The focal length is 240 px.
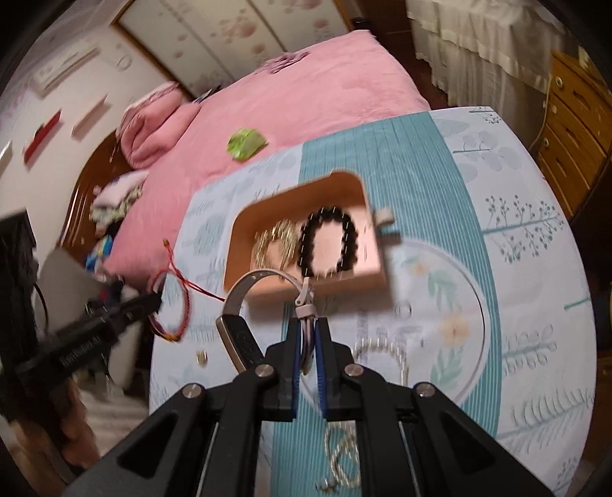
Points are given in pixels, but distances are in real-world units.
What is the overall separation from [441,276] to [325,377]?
18.0cm

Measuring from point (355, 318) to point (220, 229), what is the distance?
0.284 metres

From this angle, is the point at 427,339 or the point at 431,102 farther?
the point at 431,102

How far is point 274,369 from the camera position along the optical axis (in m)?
0.080

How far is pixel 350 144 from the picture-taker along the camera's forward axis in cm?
33.4

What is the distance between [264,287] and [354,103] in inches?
24.97

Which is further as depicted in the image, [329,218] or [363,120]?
[363,120]

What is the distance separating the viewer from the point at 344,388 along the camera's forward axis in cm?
7.4

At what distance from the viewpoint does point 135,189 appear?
1.265m

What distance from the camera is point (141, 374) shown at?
1039 millimetres

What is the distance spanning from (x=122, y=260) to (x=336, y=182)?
1.199m

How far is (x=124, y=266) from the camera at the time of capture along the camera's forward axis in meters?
0.915

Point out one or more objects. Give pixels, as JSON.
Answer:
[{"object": "pink watch", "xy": [245, 305]}]

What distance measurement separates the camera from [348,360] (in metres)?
0.088

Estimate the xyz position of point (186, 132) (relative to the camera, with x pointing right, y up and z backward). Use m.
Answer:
(-0.898, 0.982, -1.375)

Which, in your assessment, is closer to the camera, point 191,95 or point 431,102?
point 431,102

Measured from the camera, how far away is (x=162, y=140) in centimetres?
132.0

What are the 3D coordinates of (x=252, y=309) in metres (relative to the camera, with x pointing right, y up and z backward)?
(-0.069, -0.058, -0.289)
